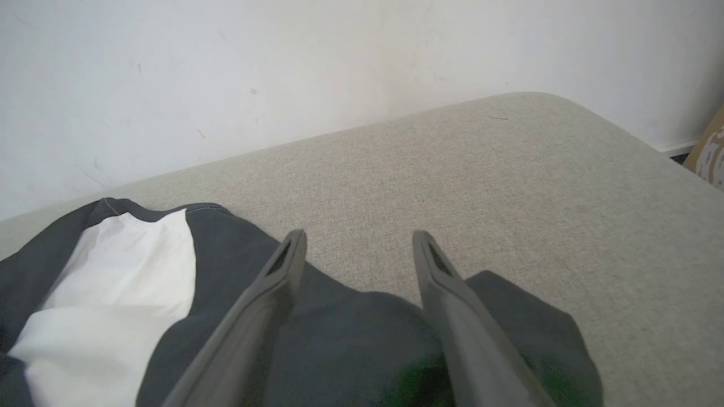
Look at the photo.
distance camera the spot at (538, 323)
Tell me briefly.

It's 0.147 m away.

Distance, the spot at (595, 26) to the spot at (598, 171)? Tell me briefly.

Somewhere around 0.382 m.

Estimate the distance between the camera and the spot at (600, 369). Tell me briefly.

Estimated at 0.130 m.

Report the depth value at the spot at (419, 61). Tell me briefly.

Roughly 0.454 m.

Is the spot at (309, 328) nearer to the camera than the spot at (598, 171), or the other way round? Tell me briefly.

The spot at (309, 328), by the look of it.

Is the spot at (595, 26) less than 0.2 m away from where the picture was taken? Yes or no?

No.

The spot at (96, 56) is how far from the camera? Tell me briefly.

Somewhere near 0.404 m.

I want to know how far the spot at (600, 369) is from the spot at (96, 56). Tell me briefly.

Roughly 0.656 m in a straight line.

